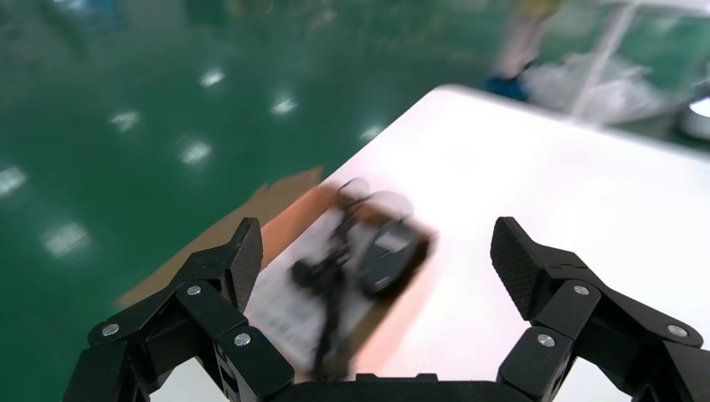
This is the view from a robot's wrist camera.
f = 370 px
**How much further from the lens than the spot at (394, 338) is the spot at (662, 177)?**
16.9cm

**Estimate the distance between the camera and the spot at (455, 280).**
44.7cm

**the depth at the spot at (189, 368)?**
37.8cm

**If I'm looking through this camera, how far away is the spot at (333, 203)?**
51.9cm

**What distance is the spot at (352, 346) from the camera at?**
39.0cm

**Kindly provide the distance between the spot at (189, 368) and the spot at (333, 203).**
26.6cm

**Quick one: depth of the spot at (626, 249)?**
47.3cm

